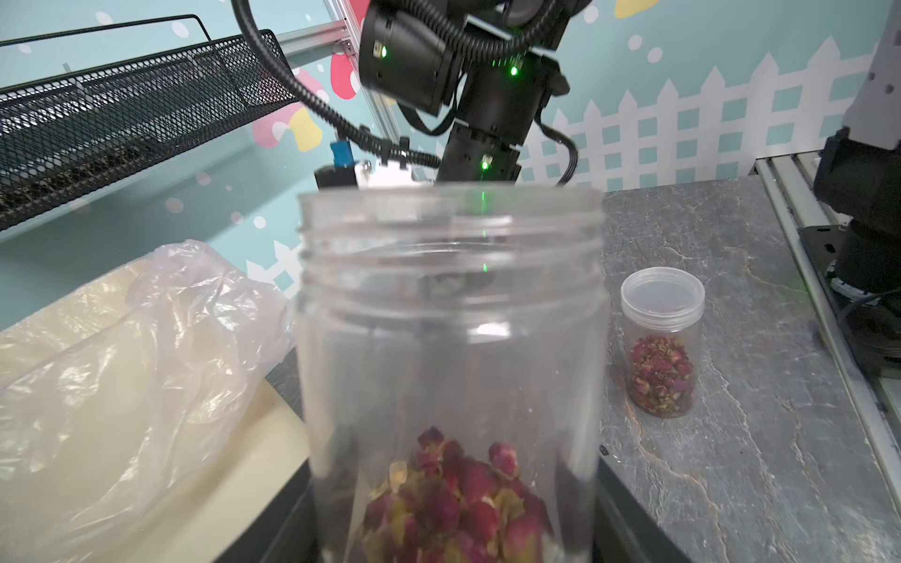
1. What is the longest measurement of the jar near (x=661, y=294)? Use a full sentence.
The real-world length of the jar near (x=661, y=294) comes to approximately 127 millimetres.
